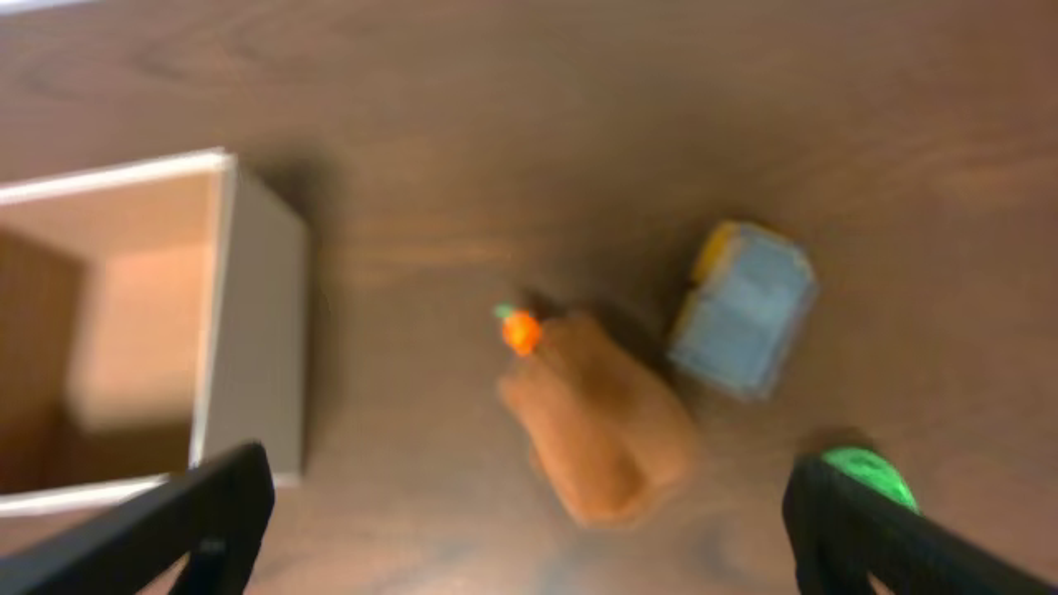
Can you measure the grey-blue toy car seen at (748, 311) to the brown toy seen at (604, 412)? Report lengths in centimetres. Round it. about 9 centimeters
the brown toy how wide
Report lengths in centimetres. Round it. about 10 centimeters
